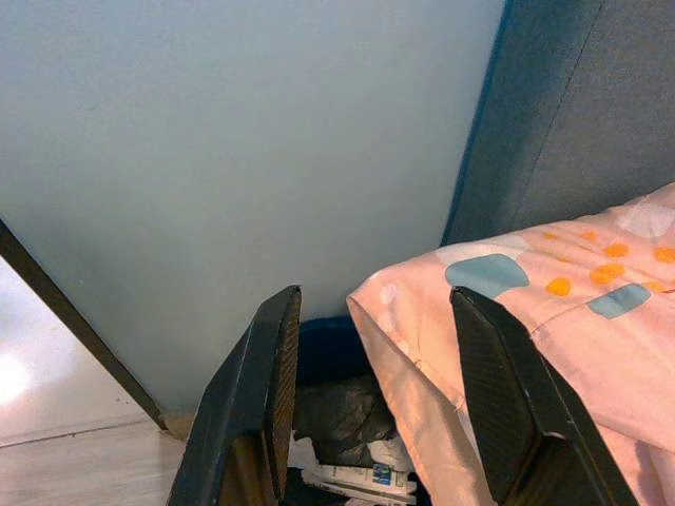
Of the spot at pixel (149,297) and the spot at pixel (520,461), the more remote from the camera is the spot at pixel (149,297).
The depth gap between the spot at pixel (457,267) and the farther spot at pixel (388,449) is 298 millimetres.
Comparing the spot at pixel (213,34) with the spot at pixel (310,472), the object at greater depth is the spot at pixel (310,472).
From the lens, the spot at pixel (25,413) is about 807 millimetres away.
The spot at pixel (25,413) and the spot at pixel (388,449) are 693 millimetres apart.
